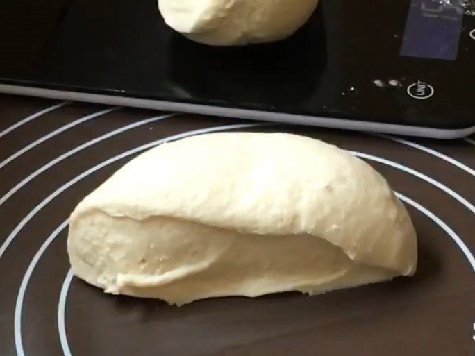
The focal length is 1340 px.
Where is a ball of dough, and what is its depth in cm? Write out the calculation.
Position in the image: (240, 221)
Edges: (71, 227), (407, 216)
Size in the image = √((407 − 71)² + (227 − 216)²) = 336 px
Real size ≈ 12.5 cm
Depth = focal length × real size / size in the image = 1340 × 12.5 / 336 = 49.9 cm
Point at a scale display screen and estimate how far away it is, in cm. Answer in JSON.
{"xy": [434, 23], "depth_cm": 59.8}
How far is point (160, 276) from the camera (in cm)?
50.2
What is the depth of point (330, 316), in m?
0.497
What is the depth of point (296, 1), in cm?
57.8
